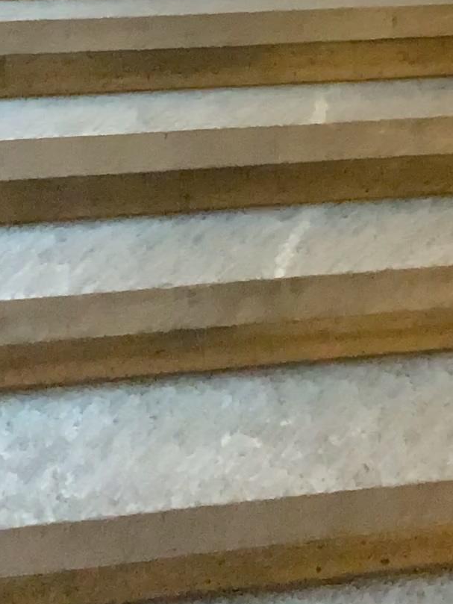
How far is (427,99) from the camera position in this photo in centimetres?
211

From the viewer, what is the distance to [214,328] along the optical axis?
1.74 metres

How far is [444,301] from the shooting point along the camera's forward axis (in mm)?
1746

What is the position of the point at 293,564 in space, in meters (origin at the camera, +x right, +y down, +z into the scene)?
(0.08, 0.32, 1.53)

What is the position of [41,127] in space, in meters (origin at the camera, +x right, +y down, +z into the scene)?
(-0.31, -0.29, 1.96)

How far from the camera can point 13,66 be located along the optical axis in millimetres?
2220

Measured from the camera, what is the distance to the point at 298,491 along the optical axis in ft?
4.80

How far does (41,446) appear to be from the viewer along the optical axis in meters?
1.58

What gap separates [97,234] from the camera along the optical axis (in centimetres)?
187

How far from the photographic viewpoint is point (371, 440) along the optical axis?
155 centimetres

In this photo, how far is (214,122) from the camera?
201 cm

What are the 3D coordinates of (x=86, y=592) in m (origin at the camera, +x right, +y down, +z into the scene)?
(-0.17, 0.35, 1.51)
